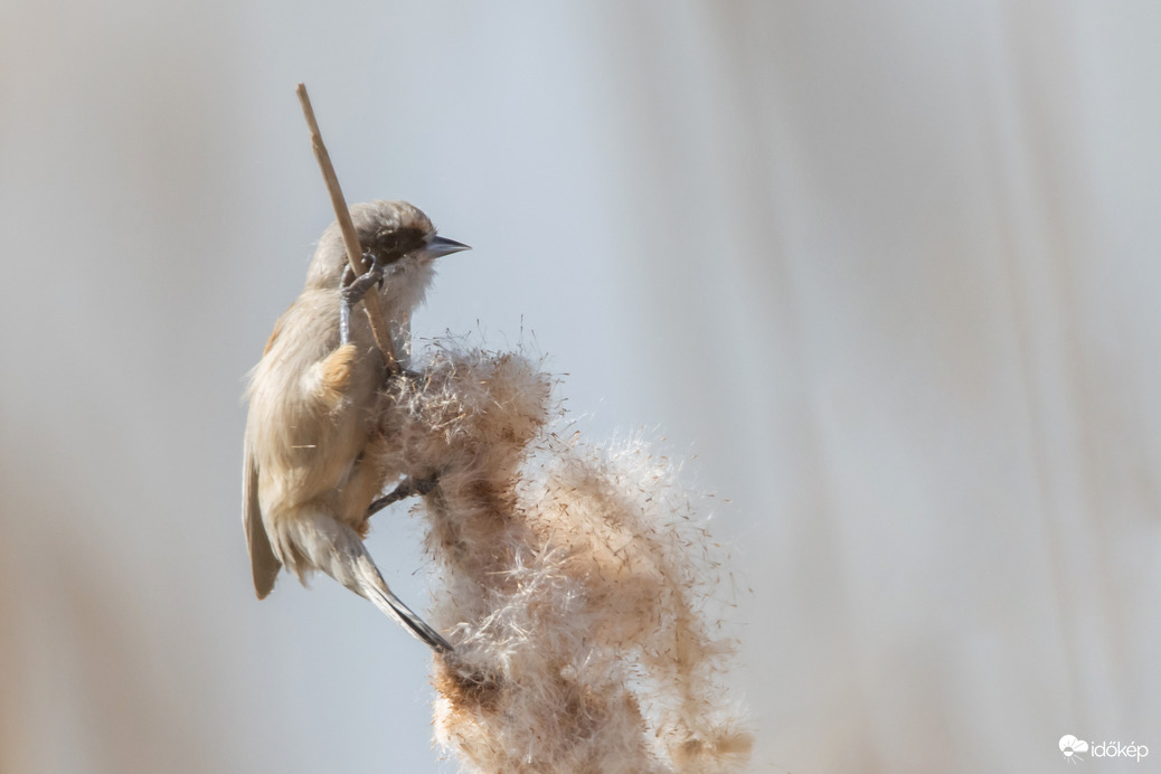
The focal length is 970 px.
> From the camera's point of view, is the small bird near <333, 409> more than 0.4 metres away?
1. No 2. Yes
1
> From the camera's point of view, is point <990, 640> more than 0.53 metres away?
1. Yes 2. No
2
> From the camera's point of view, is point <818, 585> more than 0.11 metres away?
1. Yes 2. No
1
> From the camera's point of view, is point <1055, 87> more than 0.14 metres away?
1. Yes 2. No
1
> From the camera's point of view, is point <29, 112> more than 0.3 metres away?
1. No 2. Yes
1
